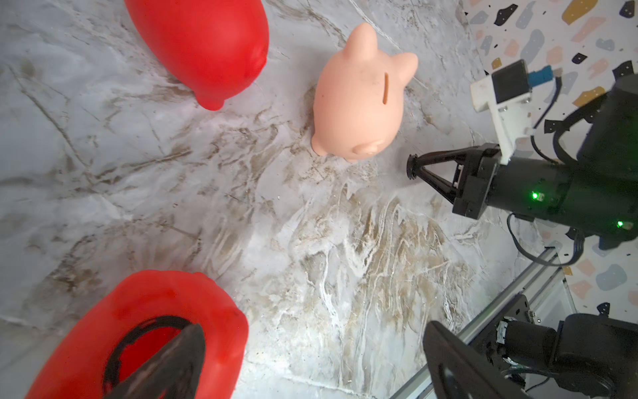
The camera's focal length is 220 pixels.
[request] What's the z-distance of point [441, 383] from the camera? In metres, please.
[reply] 0.084
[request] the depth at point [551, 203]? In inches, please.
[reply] 8.7
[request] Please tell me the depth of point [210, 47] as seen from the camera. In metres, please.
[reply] 0.172
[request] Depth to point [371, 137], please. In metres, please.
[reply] 0.231
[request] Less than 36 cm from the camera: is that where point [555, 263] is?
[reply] no
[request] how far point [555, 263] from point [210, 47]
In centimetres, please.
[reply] 76.8
